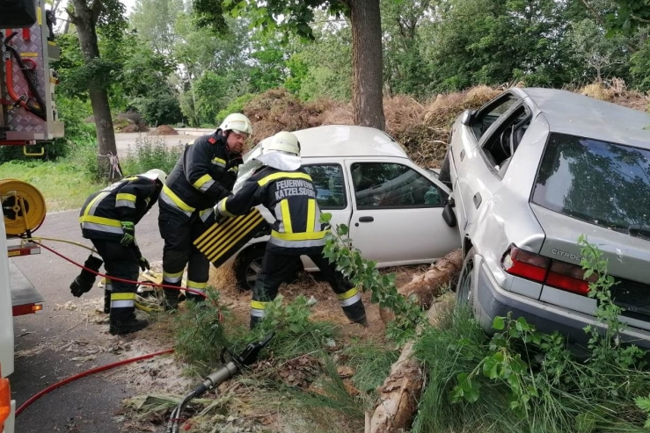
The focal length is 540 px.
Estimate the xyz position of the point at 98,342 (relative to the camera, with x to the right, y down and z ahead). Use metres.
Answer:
(-1.90, 1.05, 4.59)

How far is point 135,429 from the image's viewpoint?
331 cm

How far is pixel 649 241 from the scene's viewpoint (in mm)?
2954

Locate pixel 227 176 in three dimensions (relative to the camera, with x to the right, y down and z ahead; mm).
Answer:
(-910, -378, 5077)

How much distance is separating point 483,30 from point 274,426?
19886 mm

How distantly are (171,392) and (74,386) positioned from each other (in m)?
0.72

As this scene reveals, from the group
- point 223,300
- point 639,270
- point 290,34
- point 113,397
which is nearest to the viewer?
point 639,270

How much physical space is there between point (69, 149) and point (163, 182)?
1834cm

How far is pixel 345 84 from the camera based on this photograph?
79.1 feet

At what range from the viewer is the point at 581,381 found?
9.05 ft

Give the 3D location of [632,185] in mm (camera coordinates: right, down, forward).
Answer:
(1902, -190, 3347)

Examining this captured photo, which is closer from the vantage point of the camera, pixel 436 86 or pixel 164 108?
pixel 436 86

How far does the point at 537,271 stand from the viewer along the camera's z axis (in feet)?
9.74

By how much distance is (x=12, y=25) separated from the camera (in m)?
2.41

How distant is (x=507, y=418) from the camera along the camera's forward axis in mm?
2740

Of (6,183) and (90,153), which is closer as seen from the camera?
(6,183)

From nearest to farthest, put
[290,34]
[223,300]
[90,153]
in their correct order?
[223,300]
[290,34]
[90,153]

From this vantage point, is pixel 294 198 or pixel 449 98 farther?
pixel 449 98

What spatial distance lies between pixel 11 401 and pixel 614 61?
810 inches

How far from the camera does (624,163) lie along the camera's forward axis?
349cm

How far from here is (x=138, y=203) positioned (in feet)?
15.7

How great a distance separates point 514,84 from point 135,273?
34.6 ft

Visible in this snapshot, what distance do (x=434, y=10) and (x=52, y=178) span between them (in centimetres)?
1688
